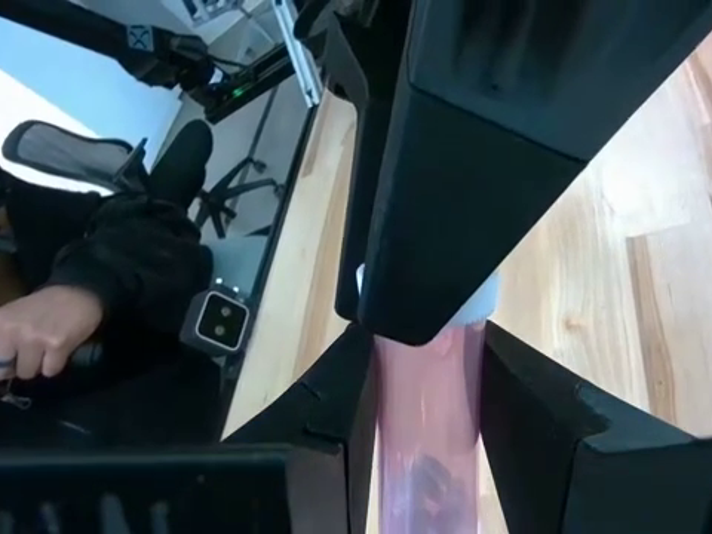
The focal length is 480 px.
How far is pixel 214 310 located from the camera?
435 mm

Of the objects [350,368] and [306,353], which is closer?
[350,368]

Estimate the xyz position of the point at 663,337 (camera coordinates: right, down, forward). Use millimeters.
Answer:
(147, 34, 220)

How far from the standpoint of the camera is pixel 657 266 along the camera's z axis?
0.780ft

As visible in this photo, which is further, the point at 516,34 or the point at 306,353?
the point at 306,353

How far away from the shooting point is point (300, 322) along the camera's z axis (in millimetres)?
410

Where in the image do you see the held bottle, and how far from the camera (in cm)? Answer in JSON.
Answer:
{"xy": [427, 430], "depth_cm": 9.1}

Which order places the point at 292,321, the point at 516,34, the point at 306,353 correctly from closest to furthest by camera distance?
the point at 516,34 < the point at 306,353 < the point at 292,321

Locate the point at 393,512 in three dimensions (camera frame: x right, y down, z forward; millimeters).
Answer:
(8, 50, 98)

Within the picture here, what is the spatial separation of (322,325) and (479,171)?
0.333m

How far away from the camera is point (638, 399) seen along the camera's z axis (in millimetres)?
215

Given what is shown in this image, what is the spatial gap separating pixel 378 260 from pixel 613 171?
0.265 metres

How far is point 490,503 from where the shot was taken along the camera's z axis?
0.779 ft

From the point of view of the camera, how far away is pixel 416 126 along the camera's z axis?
0.064m

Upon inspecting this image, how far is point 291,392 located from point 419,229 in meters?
0.031

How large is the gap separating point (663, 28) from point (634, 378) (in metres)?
0.204

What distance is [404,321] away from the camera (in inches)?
3.06

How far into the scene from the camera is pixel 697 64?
0.277 meters
